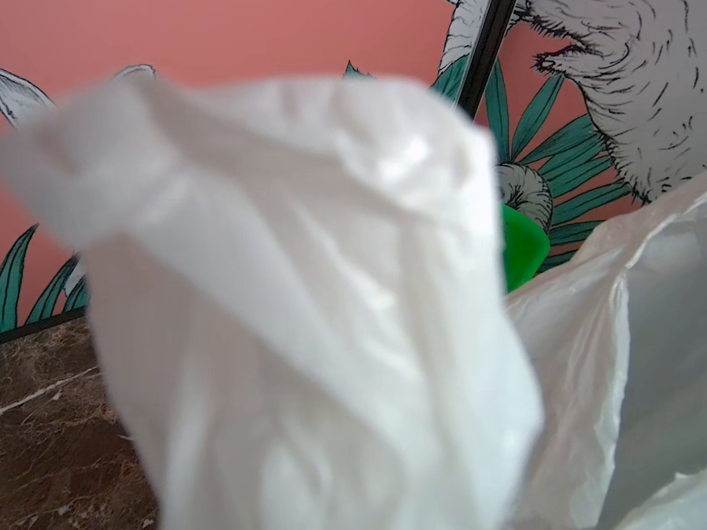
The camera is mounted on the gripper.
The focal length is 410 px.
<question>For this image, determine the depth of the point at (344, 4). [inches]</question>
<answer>around 21.2 in</answer>
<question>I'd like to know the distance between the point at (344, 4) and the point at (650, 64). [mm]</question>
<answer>around 441 mm</answer>
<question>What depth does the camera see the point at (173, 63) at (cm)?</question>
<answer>around 43.9 cm</answer>
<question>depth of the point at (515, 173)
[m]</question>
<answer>around 0.801 m</answer>
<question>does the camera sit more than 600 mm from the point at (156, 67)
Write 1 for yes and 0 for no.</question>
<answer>0</answer>
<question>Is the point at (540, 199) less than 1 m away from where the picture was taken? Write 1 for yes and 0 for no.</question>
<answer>1</answer>
